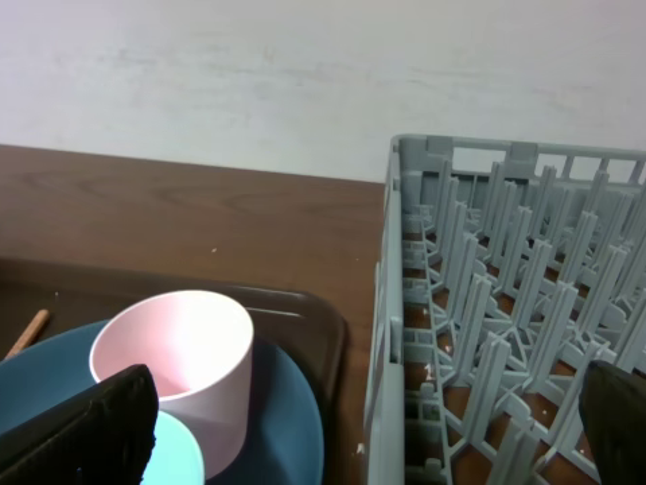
Determine the left-right offset of the plate at 43,376 from the fingertips.
(A) right 7 in
(B) left 7 in
Answer: B
How much more forward travel do the fingers need to be level with the brown tray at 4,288?
(A) 10 in
(B) 5 in
Answer: A
Given the gripper's current pointing direction, how far ahead of the fingertips is the plate at 43,376?
(A) 5 in
(B) 7 in
(C) 2 in
(D) 3 in
Answer: A
Left of the end effector or right of it, where's the brown tray?
(A) right
(B) left
Answer: B
